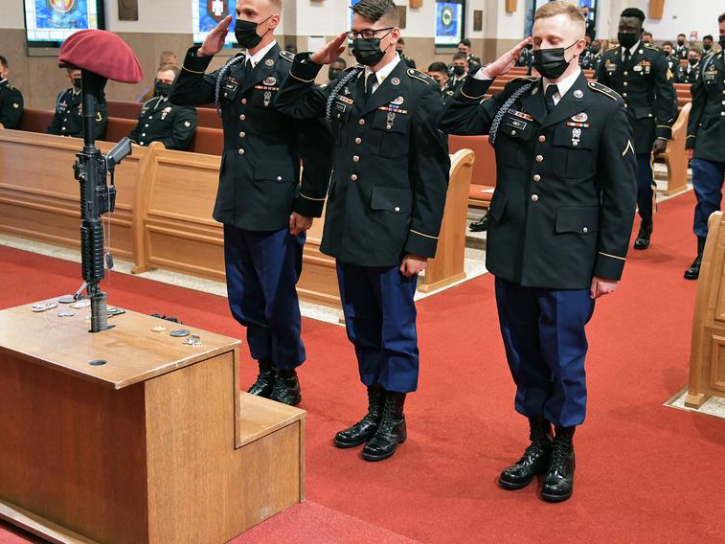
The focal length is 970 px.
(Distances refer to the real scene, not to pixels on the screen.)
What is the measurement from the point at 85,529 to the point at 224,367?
22.0 inches

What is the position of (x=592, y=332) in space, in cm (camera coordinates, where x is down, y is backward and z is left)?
(30, -480, -115)

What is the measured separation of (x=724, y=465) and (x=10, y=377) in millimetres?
2349

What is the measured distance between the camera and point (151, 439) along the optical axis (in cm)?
236

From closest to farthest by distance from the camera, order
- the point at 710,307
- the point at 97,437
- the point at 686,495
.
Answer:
the point at 97,437 < the point at 686,495 < the point at 710,307

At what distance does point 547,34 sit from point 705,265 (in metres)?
1.52

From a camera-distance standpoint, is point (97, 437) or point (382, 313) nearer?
point (97, 437)

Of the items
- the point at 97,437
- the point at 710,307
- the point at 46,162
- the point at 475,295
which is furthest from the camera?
the point at 46,162

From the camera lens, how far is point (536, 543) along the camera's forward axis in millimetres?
2768

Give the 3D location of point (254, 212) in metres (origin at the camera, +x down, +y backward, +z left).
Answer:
(-0.22, -3.52, 0.39)

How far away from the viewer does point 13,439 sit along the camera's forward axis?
106 inches

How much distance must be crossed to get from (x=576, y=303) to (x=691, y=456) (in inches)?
35.1

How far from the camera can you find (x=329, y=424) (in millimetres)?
3658

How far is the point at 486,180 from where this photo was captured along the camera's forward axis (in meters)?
7.08

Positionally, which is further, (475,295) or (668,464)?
(475,295)

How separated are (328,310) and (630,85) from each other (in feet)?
8.92

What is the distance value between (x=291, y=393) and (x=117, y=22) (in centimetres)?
995

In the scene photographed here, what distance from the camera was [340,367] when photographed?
431 centimetres

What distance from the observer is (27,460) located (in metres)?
2.66

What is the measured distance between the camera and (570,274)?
9.42ft

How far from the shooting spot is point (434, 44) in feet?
62.1

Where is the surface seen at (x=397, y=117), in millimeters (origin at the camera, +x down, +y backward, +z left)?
(-498, -3110, -114)
